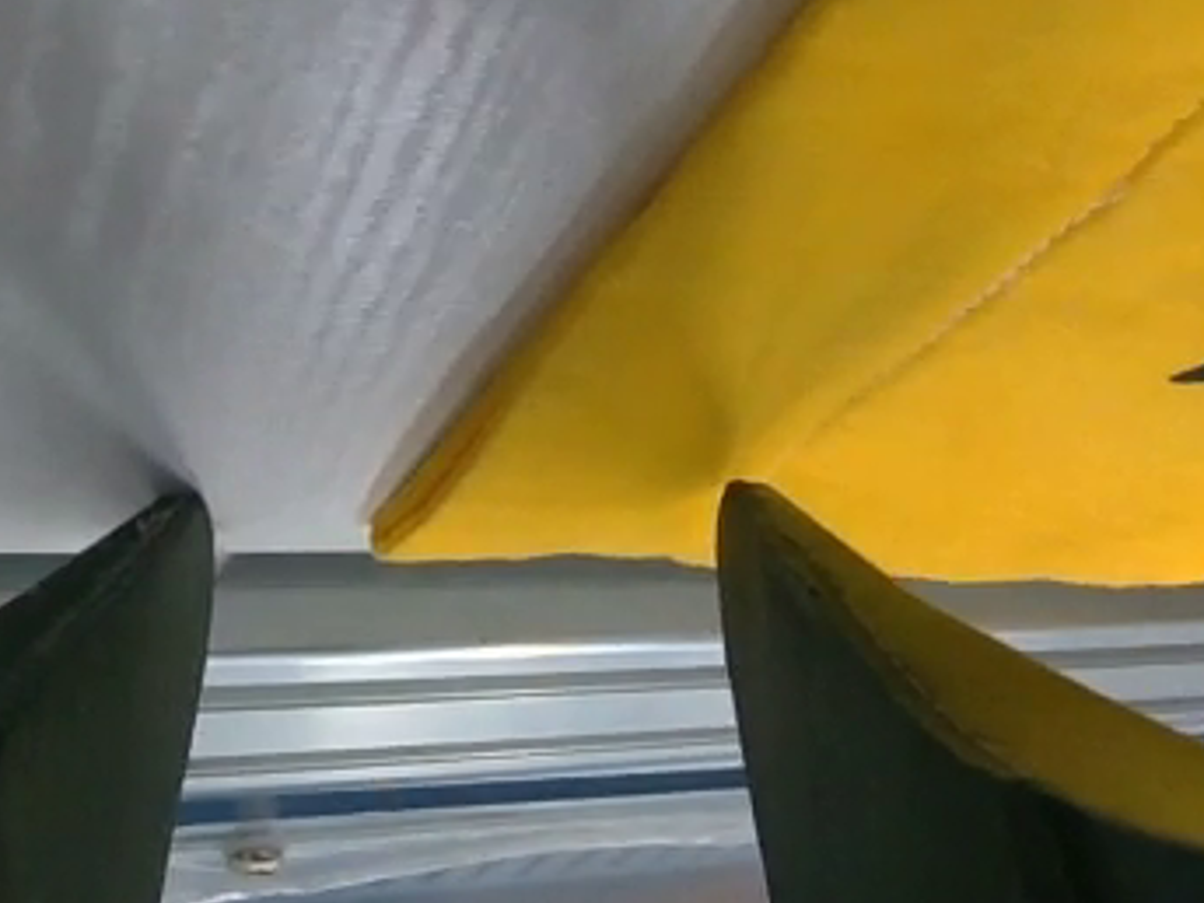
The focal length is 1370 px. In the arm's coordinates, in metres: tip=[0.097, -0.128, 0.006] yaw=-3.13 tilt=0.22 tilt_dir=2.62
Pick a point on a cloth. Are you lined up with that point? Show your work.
Cloth: pixel (1118, 64)
Spot straight below the gripper: (442, 451)
Offset right in the image ≈ 0.049 m
Offset up in the image ≈ 0.060 m
Image right, in the arm's axes = (cos(yaw), sin(yaw)) = (cos(-3.13), sin(-3.13)) = (-1.000, -0.012)
Image up, in the arm's axes = (-sin(yaw), cos(yaw)) = (0.012, -1.000)
Move = offset right * image right + offset up * image up = 0.049 * (-1.000, -0.012) + 0.060 * (0.012, -1.000) = (-0.048, -0.061) m
New position = tip + move = (0.097, -0.128) + (-0.048, -0.061) = (0.049, -0.189) m
Distance to move = sqrt((-0.048)^2 + (-0.061)^2) = 0.078 m
Lined up (within 0.02 m)? 0.078 >= 0.02, so no
